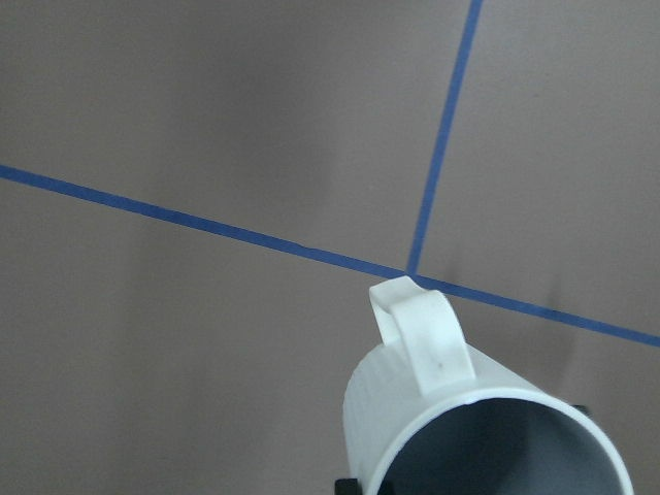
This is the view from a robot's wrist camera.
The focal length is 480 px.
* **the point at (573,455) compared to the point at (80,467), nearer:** point at (573,455)
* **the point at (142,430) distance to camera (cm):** 40.3
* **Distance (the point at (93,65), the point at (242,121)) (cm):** 12.3
